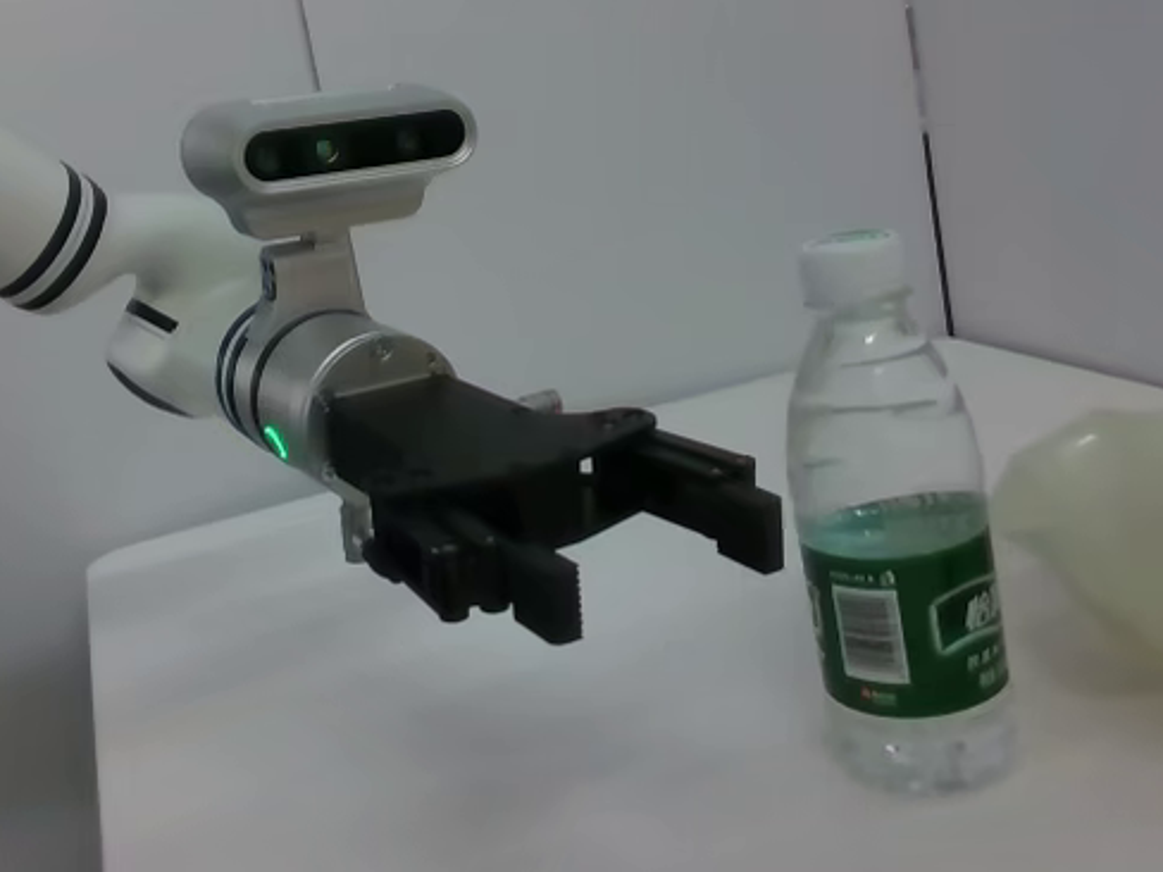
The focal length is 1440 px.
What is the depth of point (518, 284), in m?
0.952
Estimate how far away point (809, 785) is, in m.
0.482
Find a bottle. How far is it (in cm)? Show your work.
Location: (899, 551)
Endpoints: (850, 235), (932, 794)
Span in the image = √((932 - 850)² + (794 - 235)²) = 565 px
Real span ≈ 17.9 cm
Depth = focal length × real span / span in the image = 1440 × 17.9 / 565 = 45.6 cm
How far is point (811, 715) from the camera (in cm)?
52.9
